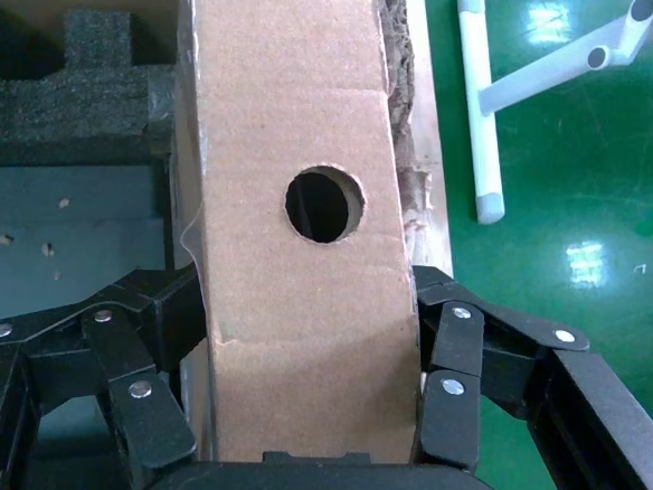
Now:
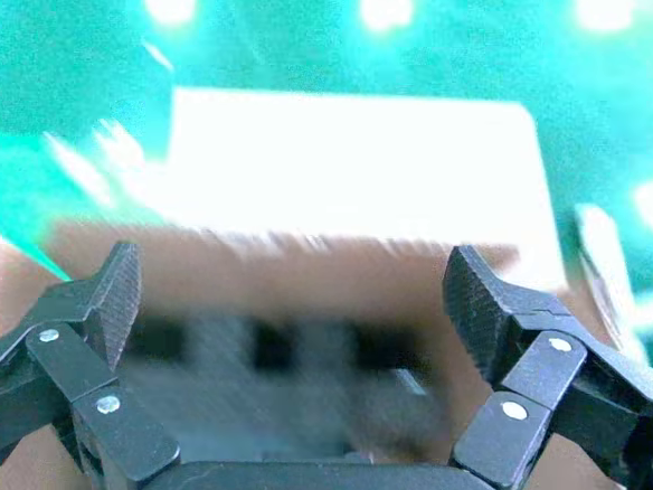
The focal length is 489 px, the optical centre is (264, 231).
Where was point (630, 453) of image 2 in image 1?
on the gripper
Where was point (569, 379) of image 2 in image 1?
on the gripper
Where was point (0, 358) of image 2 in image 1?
on the gripper
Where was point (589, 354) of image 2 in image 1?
on the gripper
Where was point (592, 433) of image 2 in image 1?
on the gripper
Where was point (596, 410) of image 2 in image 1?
on the gripper
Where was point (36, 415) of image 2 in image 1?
on the gripper
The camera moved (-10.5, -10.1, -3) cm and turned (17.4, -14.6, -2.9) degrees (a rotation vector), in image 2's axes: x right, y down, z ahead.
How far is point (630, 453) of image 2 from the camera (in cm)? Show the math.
Match in image 1: it moves with the camera, so can't triangulate
Depth ≈ 9.3 cm
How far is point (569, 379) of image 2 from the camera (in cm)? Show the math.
Match in image 1: it moves with the camera, so can't triangulate
Depth ≈ 9.0 cm
